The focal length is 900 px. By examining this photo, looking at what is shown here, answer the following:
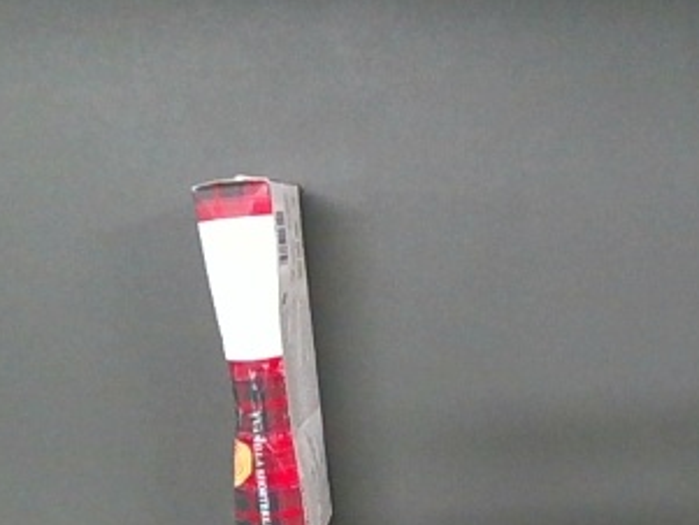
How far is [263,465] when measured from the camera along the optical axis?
0.47 meters

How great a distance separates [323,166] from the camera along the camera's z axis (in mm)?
537

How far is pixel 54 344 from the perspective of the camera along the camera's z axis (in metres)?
0.56

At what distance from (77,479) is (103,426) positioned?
0.126 ft

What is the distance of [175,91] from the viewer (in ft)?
1.78

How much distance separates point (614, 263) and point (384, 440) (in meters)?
0.17

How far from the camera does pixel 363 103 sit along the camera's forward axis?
0.53 metres

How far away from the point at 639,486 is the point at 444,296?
169mm

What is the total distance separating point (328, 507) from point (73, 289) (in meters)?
0.20

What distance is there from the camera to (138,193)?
1.798 ft

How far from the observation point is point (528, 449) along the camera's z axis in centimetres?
53.5

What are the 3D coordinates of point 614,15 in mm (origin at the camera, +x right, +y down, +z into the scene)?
(150, -139, 514)

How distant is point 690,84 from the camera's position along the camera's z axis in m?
0.51

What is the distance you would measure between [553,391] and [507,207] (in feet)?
0.37

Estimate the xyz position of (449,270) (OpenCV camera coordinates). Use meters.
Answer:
(0.060, 0.005, 0.533)

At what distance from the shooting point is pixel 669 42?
1.681 ft

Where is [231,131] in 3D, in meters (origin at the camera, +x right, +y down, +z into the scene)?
(-0.067, -0.074, 0.541)

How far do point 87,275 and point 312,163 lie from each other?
15.0cm
